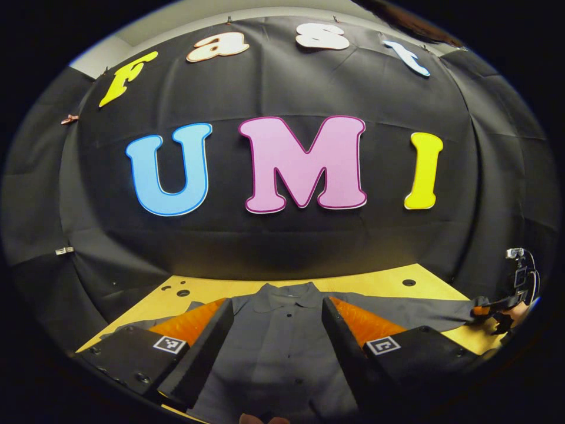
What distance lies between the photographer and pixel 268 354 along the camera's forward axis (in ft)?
0.93

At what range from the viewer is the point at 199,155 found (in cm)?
50.0

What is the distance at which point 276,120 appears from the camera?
477 mm

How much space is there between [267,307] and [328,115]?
2.190 feet

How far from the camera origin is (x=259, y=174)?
1.703 ft

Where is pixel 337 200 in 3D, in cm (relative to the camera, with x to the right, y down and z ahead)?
(16.2, -3.9, 53.8)

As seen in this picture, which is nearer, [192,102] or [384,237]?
[192,102]

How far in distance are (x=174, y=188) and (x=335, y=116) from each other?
54.8cm

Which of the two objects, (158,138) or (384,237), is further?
(384,237)

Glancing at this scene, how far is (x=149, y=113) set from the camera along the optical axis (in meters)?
0.45

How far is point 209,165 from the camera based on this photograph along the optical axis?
20.19 inches

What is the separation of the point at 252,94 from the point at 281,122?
14.3 cm

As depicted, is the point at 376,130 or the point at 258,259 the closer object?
the point at 376,130

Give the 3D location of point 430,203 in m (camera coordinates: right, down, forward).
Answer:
(0.544, -0.040, 0.536)

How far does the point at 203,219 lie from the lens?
0.56 metres

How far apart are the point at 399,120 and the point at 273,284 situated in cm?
78.4

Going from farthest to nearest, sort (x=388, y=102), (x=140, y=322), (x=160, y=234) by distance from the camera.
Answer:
(x=160, y=234) → (x=388, y=102) → (x=140, y=322)

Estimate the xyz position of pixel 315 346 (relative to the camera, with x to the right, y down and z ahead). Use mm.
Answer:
(70, 317, 293)

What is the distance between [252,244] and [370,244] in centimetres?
40.6

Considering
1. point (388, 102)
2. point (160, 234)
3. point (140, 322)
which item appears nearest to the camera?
point (140, 322)

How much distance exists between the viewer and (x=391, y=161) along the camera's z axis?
0.50 metres

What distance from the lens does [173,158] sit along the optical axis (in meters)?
0.50

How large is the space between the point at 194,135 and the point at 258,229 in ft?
1.28
